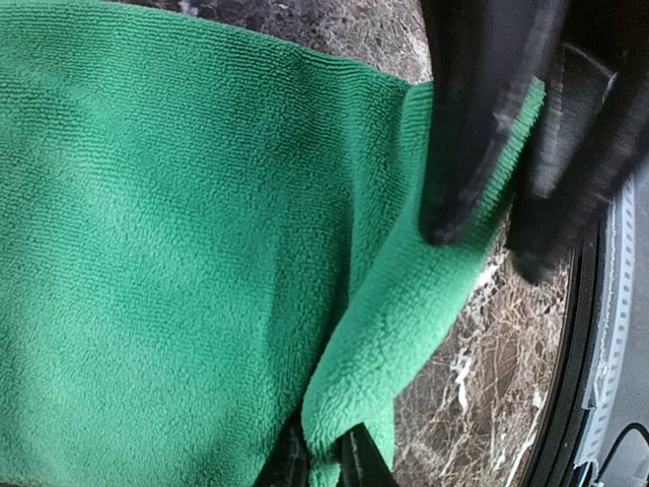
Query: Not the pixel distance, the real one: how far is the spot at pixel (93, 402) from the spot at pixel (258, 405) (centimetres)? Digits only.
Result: 4.7
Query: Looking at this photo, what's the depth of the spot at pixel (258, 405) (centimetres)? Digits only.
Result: 9.2
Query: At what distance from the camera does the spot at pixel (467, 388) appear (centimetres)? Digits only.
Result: 13.9
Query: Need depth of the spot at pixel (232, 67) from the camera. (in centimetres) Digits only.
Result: 9.3
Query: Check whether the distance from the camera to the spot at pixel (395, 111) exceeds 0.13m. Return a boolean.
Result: False
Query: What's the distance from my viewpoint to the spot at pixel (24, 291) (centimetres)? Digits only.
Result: 6.9
